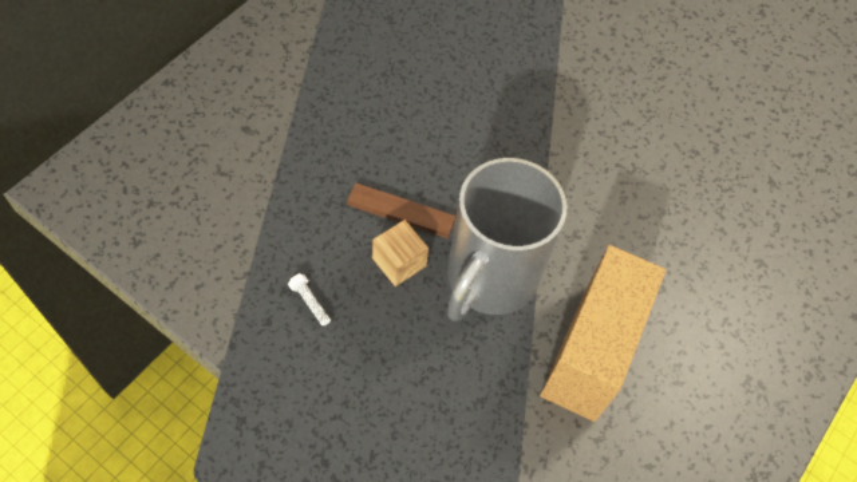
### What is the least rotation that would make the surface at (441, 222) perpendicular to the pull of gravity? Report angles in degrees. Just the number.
1

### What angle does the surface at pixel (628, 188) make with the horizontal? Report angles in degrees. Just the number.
0

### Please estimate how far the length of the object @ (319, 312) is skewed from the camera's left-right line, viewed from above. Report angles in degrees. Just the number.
55

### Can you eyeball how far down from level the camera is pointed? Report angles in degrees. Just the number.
61

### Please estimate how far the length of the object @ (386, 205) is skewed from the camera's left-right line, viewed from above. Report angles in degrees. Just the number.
19

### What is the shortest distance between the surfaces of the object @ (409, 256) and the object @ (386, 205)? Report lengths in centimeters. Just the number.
1.3

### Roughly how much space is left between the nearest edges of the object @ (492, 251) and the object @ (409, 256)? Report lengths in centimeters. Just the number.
1.7

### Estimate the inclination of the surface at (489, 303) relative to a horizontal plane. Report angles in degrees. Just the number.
90

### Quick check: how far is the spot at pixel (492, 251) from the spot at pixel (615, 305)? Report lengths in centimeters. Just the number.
9.5

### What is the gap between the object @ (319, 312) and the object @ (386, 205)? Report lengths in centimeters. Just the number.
7.5

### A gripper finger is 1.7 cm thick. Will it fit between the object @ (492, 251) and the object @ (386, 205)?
No

